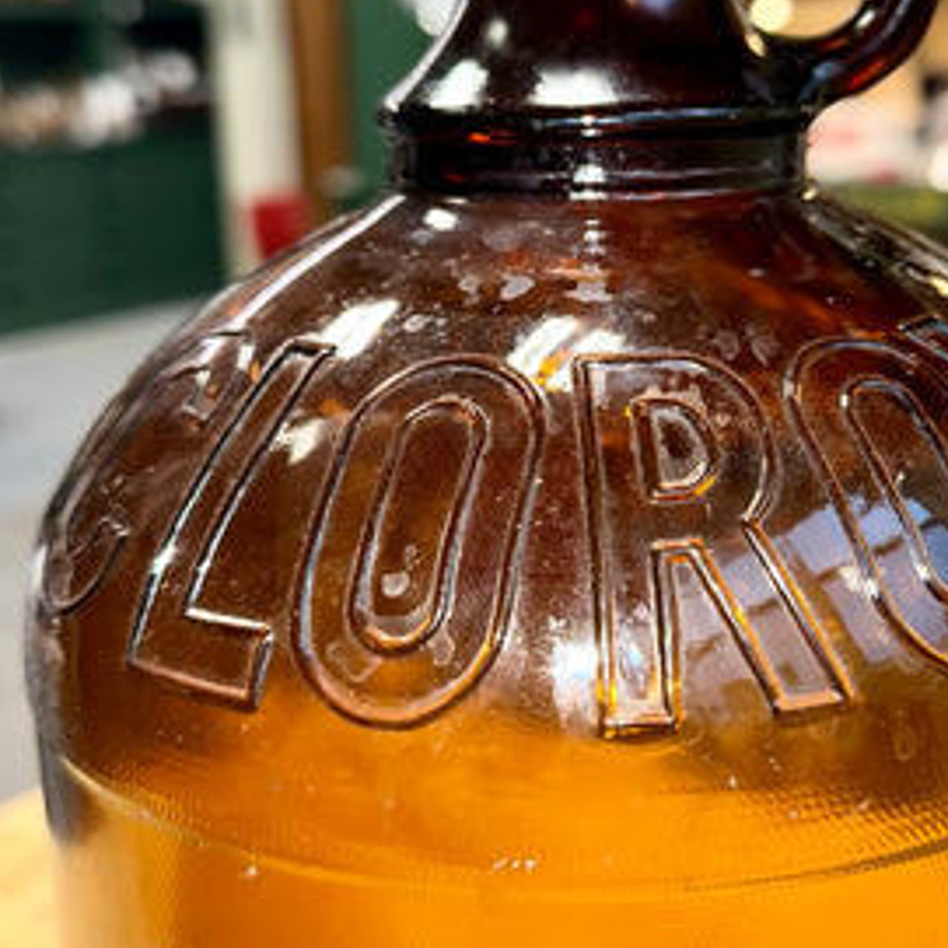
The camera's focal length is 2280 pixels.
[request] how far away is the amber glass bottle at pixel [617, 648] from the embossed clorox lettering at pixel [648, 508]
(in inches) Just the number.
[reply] 0.8
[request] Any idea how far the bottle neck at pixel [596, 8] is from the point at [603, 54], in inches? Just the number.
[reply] 0.3
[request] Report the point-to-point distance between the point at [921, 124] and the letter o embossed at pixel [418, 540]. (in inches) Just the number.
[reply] 40.3
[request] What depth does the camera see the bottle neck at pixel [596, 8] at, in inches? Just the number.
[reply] 13.8
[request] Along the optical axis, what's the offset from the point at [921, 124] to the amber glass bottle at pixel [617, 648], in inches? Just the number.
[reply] -39.5
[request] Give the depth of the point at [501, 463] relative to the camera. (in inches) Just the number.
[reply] 13.3
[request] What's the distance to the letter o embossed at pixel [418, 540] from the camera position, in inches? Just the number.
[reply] 13.2
